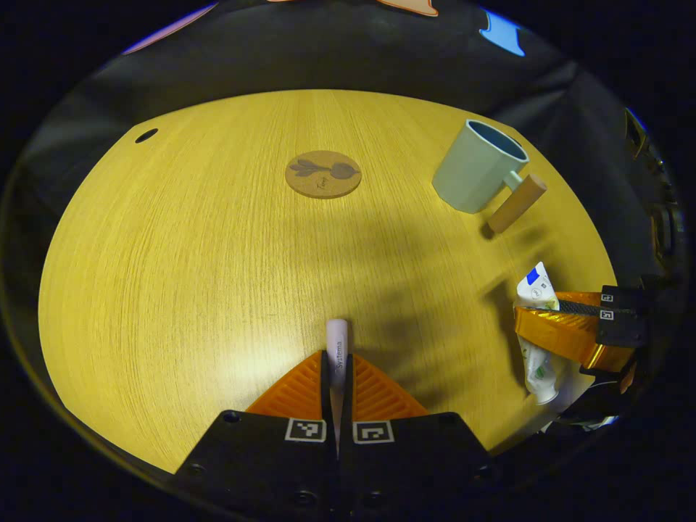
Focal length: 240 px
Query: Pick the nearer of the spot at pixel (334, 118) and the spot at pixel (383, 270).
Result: the spot at pixel (383, 270)
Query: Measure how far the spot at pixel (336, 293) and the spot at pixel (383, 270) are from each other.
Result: about 45 millimeters
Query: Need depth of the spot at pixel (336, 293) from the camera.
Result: about 173 millimeters
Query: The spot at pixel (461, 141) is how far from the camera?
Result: about 176 millimeters
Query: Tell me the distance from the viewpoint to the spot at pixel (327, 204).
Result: about 214 millimeters
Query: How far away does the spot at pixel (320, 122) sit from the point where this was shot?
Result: about 296 millimeters
